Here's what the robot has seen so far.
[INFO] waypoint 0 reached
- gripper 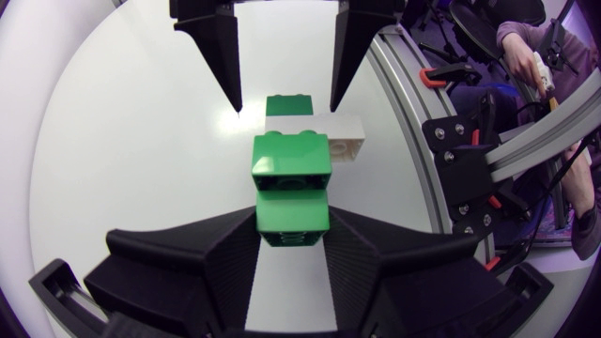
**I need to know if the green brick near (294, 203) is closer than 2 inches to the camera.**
no

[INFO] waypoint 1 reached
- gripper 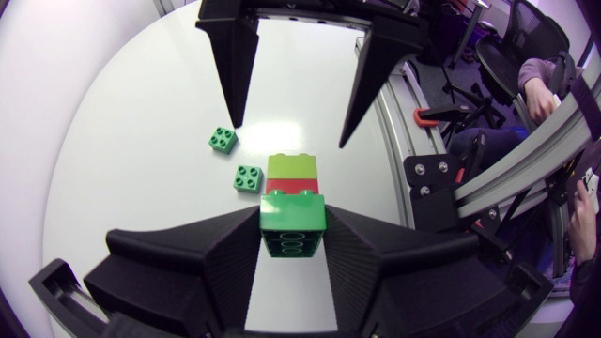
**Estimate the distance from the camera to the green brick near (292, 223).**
Around 4.0 inches.

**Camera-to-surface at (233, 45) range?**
That's 4.7 inches.

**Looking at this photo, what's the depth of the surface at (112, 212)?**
About 10.8 inches from the camera.

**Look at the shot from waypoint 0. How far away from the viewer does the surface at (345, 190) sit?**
Its depth is about 9.0 inches.

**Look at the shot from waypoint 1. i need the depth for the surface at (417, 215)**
The depth is 8.0 inches.

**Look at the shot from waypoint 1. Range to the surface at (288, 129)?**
Depth: 12.7 inches.

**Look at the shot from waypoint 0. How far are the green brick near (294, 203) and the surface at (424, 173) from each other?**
Looks like 7.9 inches.

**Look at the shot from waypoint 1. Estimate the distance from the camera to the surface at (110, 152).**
Somewhere near 13.2 inches.

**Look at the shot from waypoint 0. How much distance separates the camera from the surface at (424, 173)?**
8.5 inches, roughly.

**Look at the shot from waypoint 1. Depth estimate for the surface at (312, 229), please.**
It's about 3.9 inches away.

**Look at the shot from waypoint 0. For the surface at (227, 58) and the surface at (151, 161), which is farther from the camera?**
The surface at (151, 161), it's more distant.

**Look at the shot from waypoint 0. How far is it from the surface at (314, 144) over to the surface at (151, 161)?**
About 9.7 inches apart.

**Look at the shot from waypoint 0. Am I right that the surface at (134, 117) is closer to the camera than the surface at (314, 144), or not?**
no

